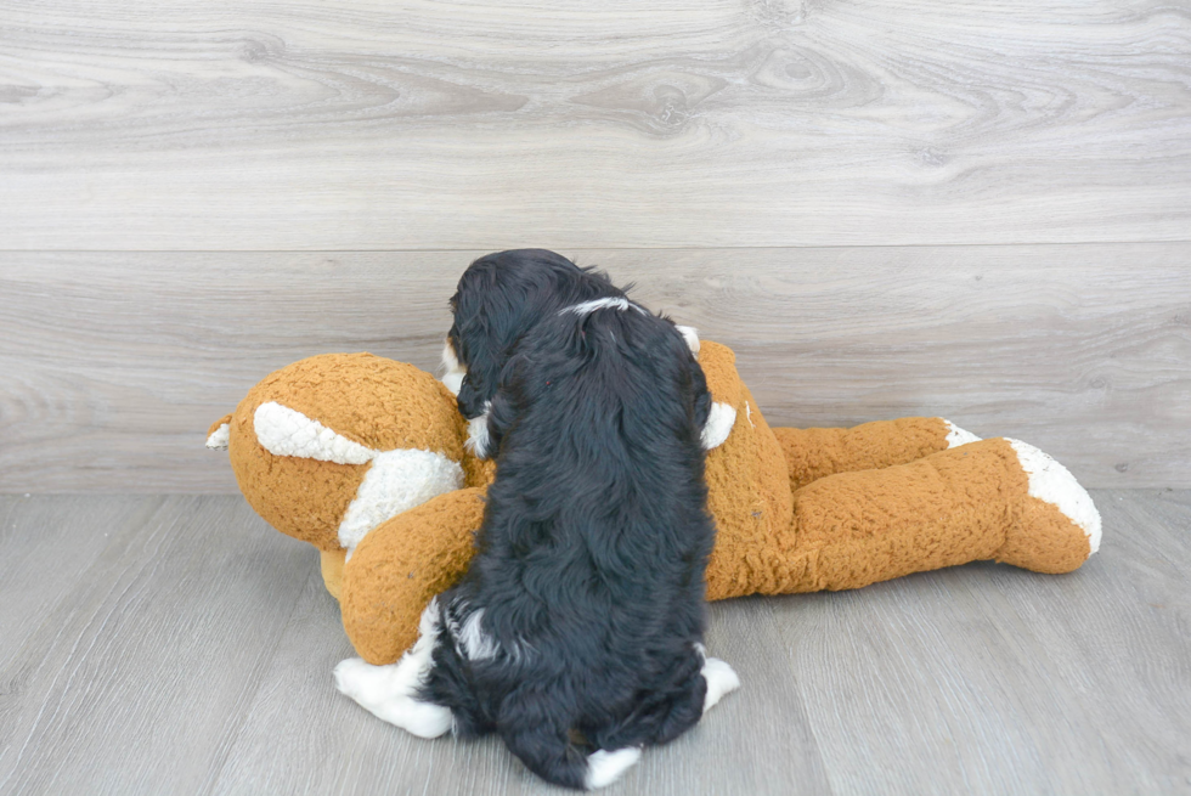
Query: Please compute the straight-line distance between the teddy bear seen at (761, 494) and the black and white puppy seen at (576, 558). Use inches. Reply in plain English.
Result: Close to 7.5 in.
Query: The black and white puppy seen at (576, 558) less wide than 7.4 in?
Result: Yes
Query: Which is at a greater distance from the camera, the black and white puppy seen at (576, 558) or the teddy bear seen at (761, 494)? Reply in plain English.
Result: The teddy bear, it's more distant.
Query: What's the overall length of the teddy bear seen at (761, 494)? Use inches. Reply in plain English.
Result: around 24.9 in
